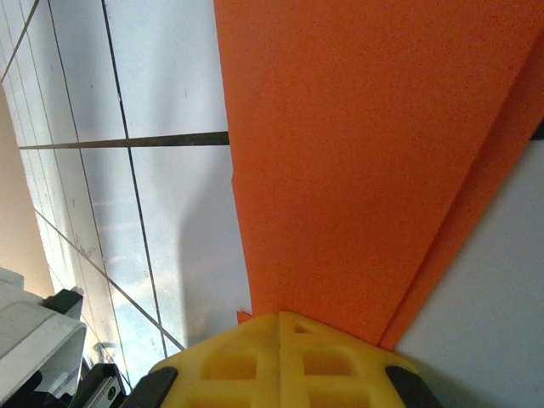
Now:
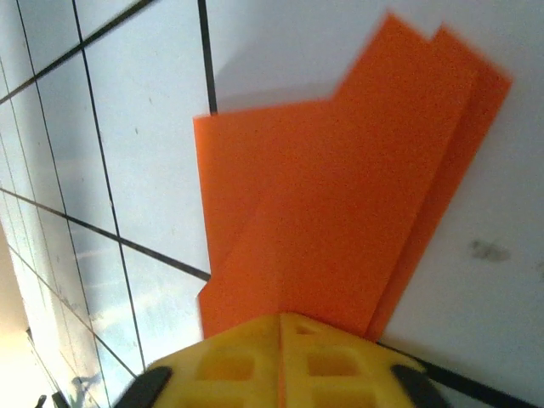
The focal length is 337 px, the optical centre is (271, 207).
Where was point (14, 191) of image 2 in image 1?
[36, 143]
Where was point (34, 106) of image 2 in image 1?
[46, 24]
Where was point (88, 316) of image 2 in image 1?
[102, 258]
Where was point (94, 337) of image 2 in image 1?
[108, 282]
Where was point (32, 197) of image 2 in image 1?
[50, 139]
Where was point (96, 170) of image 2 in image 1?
[105, 63]
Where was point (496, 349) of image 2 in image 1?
out of view
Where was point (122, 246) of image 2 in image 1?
[133, 150]
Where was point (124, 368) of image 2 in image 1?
[137, 310]
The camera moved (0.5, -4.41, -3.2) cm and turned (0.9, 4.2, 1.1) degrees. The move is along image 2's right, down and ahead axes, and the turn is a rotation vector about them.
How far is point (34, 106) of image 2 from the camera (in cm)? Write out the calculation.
In image 1: (46, 24)
Lens distortion: small
Without the rotation = (46, 24) rotated by (-0.9, -4.2, -1.1) degrees = (7, 26)
Disparity in y = 26 - 106 = -80 px
Pixels from centre = 26 - 207 = -181 px
Depth = (focal length * move down - pixels from centre * move ahead) / disparity = (337 * (-4.41) - (-181) * (-3.2)) / (-80) = (-1486.17 - 579.2) / (-80) = -2065.37 / (-80) = 25.8 cm
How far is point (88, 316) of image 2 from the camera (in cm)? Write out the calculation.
In image 1: (102, 258)
Lens distortion: small
Without the rotation = (102, 258) rotated by (-0.9, -4.2, -1.1) degrees = (70, 269)
Disparity in y = 269 - 316 = -47 px
Pixels from centre = 269 - 207 = 62 px
Depth = (focal length * move down - pixels from centre * move ahead) / disparity = (337 * (-4.41) - 62 * (-3.2)) / (-47) = (-1486.17 - (-198.4)) / (-47) = -1287.77 / (-47) = 27.4 cm
